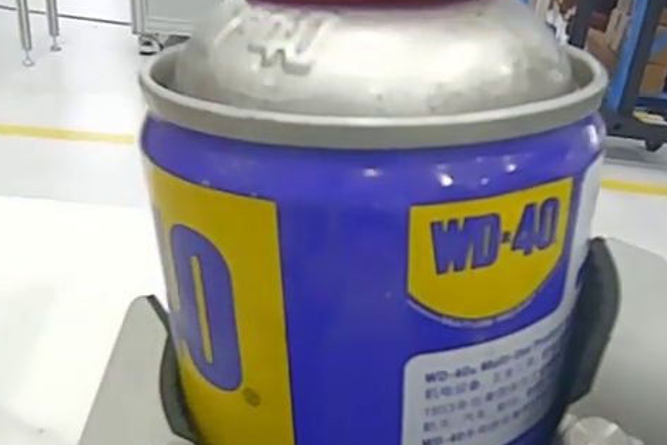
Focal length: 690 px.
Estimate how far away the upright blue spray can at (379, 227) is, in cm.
8.7
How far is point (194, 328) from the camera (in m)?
0.089
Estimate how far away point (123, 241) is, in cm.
44.5
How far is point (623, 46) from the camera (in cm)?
259.5
